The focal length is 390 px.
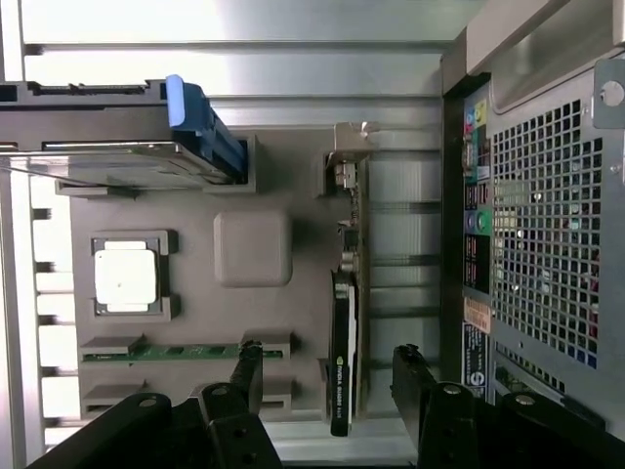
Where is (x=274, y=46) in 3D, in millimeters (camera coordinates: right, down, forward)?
(-27, -142, 281)

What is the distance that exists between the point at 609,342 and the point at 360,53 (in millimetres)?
237

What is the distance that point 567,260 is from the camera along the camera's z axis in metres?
0.168

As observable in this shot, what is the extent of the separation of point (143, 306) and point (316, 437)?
165 millimetres

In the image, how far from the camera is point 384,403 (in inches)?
11.69

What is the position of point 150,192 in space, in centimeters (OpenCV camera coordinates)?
(-11.6, -3.3, 27.6)

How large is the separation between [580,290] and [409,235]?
0.139m

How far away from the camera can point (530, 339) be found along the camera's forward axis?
196 millimetres

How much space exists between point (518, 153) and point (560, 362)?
10.7 cm

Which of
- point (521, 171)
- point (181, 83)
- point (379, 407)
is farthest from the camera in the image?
point (379, 407)

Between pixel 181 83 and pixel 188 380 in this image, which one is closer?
pixel 181 83

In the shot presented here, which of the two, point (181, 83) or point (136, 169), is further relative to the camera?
point (136, 169)

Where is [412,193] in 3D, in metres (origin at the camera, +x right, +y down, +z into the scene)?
(0.076, -0.034, 0.289)

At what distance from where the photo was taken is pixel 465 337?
0.279m

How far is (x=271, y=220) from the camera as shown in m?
0.143

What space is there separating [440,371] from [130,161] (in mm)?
251

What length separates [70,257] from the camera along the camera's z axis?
286mm

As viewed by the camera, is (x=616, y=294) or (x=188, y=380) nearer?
(x=616, y=294)

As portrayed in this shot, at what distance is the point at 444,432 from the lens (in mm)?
82

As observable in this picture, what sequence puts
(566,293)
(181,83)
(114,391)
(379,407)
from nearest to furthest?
(181,83) < (566,293) < (114,391) < (379,407)

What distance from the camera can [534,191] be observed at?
0.191 metres

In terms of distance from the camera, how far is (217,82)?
282 mm

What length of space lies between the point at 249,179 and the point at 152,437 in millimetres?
173
